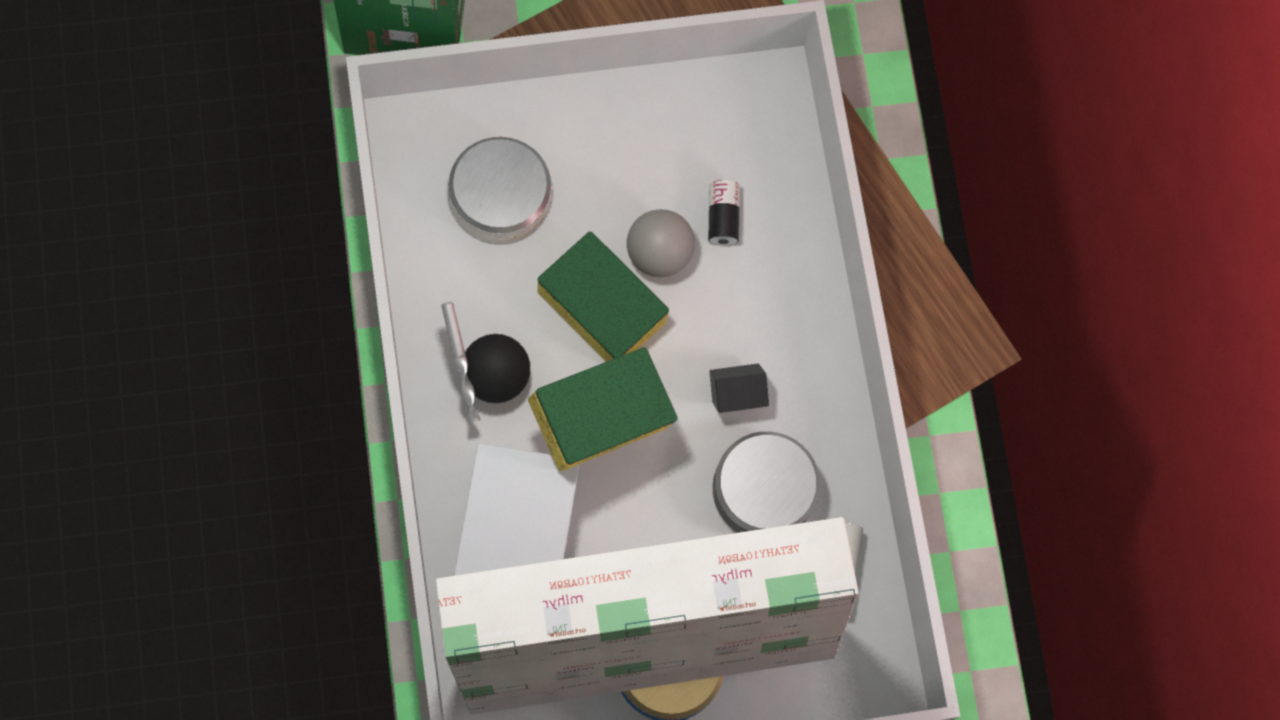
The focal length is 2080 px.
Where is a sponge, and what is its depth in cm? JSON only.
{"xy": [602, 298], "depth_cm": 169.9}
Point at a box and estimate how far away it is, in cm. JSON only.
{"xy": [648, 615], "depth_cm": 142.3}
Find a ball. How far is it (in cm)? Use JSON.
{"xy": [497, 368], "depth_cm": 166.0}
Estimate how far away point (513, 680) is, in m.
1.515
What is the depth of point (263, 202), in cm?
266.2
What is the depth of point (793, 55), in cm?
180.5
